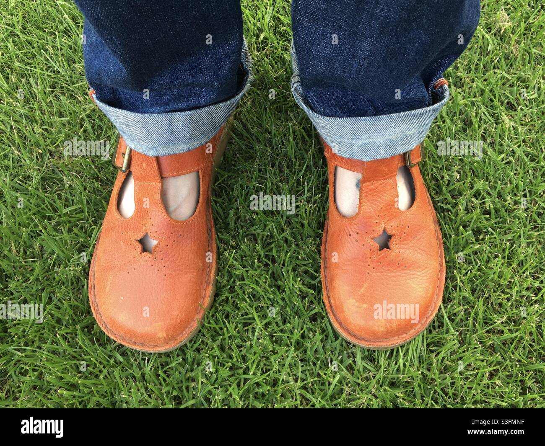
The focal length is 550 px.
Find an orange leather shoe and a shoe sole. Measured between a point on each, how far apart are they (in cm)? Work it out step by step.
Orange leather shoe: pixel (172, 263), depth ≈ 40.7 cm
Shoe sole: pixel (214, 277), depth ≈ 44.0 cm
Gap across the image ≈ 3.1 cm
Depth gap = 44.0 - 40.7 = 3.3 cm
Total distance = sqrt(gap across the image^2 + depth gap^2) = sqrt(3.1^2 + 3.3^2) = 4.5 cm
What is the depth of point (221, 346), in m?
0.436
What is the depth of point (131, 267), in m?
0.406
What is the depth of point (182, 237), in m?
0.410
